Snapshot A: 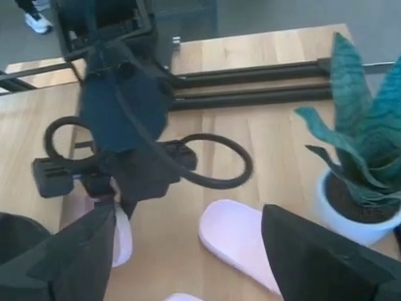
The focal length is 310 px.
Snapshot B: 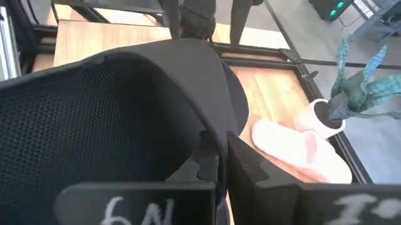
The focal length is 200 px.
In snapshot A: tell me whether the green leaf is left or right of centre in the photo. Right.
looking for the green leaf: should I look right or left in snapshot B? Right.
